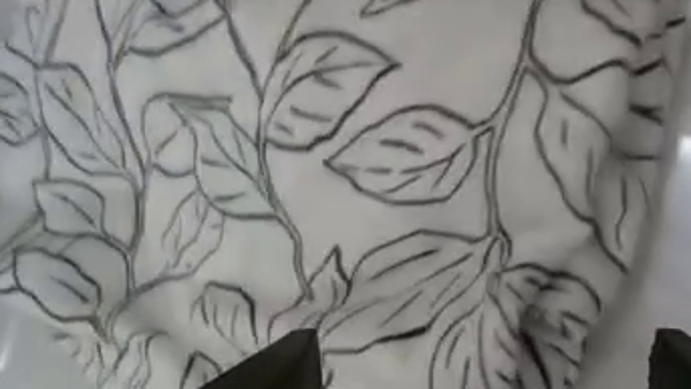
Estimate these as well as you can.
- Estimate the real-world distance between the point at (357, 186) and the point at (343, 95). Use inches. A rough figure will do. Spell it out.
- One inch
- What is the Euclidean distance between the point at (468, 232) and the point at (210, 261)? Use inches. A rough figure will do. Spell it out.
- Four inches
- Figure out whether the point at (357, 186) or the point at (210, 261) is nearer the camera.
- The point at (357, 186)
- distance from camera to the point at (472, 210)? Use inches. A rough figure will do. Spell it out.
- Six inches
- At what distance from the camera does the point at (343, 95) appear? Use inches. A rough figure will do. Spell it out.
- Seven inches
